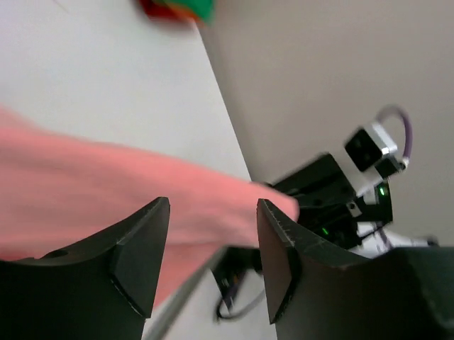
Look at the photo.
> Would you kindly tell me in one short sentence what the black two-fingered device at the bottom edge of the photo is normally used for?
It is a gripper, normally used for grasping and holding objects.
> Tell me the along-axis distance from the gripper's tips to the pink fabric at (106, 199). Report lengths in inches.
About 1.8 inches
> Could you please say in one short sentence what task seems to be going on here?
Robot grippers seem to be handling a piece of cloth, perhaps to fold or spread it.
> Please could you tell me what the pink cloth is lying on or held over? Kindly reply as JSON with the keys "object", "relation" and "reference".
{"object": "pink cloth", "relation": "on", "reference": "white surface"}
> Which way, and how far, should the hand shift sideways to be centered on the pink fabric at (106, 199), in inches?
Left: 3.6 inches
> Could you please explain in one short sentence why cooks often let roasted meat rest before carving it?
Resting helps the meat keep more of its juices when it is cut.
